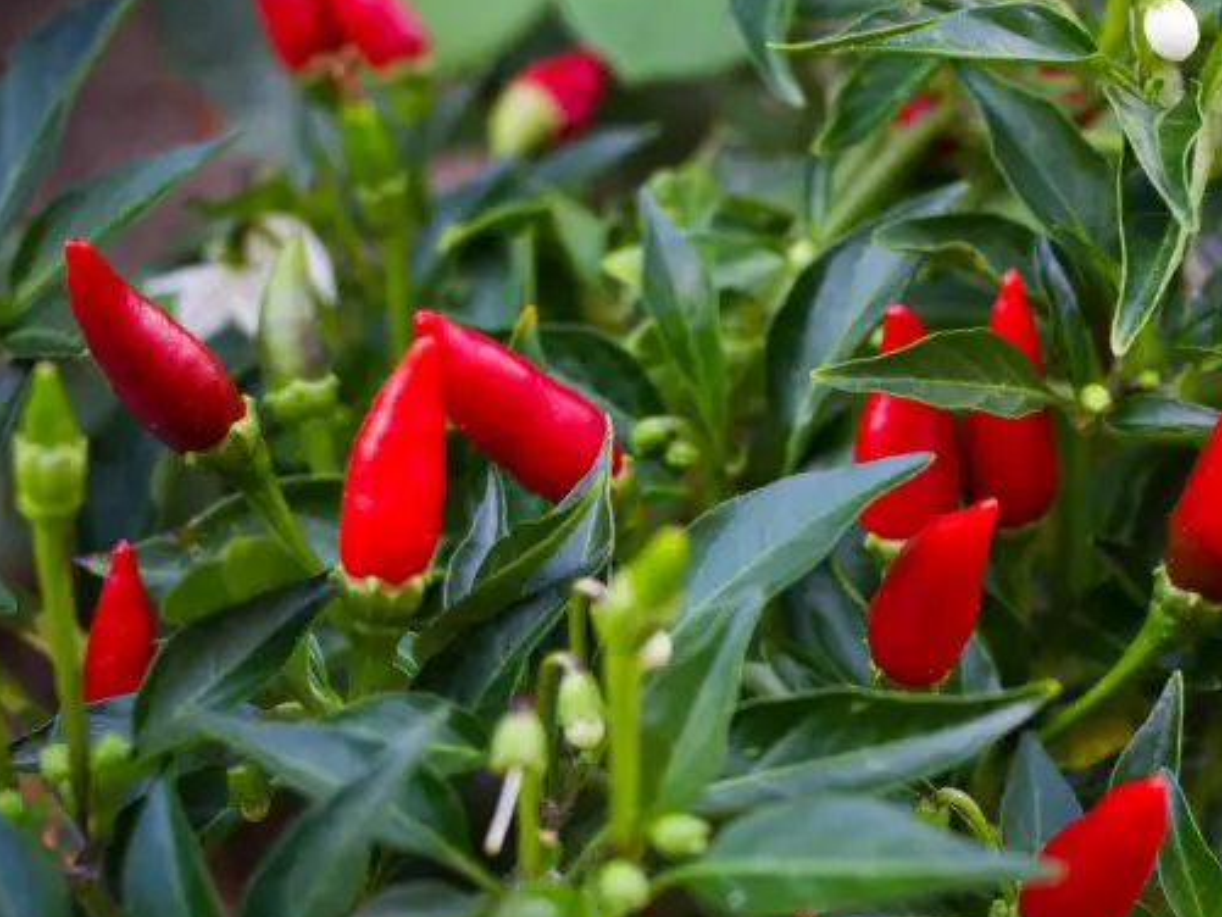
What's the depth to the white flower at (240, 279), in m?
0.420 meters
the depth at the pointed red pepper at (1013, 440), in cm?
34.5 centimeters
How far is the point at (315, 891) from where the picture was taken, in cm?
28.1 centimeters
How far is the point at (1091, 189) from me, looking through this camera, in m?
0.350 meters
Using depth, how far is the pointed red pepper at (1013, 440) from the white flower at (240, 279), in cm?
12.8 centimeters
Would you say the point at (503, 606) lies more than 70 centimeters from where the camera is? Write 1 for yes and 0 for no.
0
